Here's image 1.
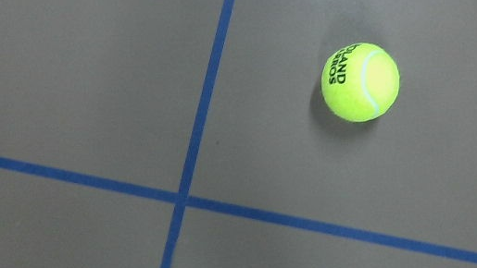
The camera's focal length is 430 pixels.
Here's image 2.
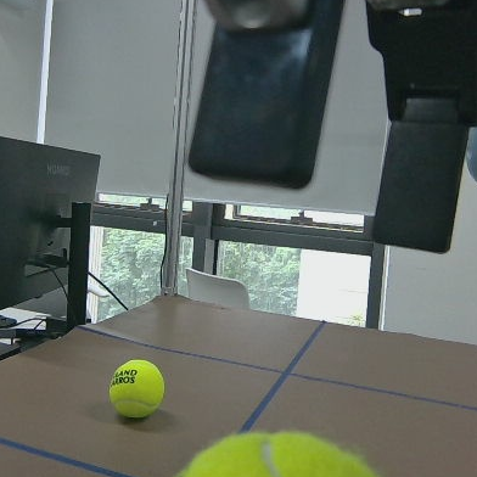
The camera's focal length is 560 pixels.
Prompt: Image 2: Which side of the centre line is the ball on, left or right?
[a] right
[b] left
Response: b

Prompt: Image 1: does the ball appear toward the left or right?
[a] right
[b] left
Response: a

